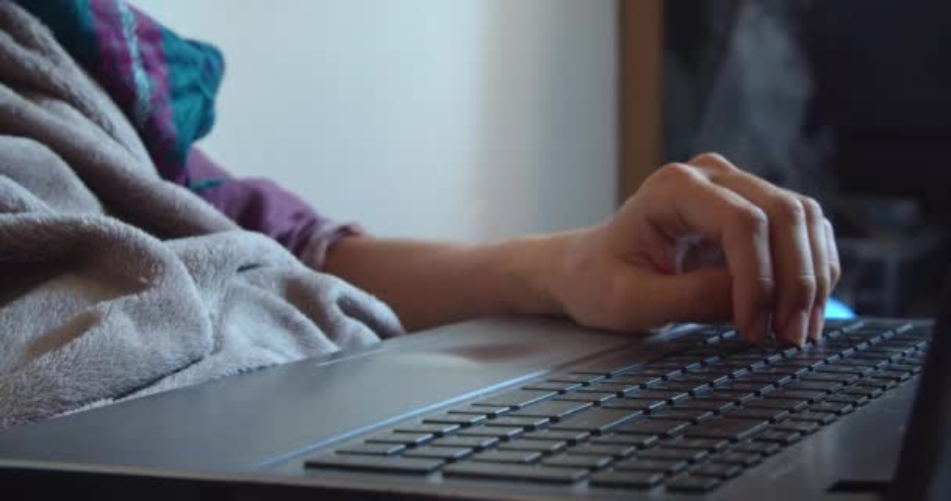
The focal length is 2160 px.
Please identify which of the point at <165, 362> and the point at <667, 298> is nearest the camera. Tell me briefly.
The point at <165, 362> sits closer.

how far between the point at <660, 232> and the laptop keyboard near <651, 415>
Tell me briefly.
About 36 centimetres apart.

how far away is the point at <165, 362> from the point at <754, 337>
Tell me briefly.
~30 centimetres

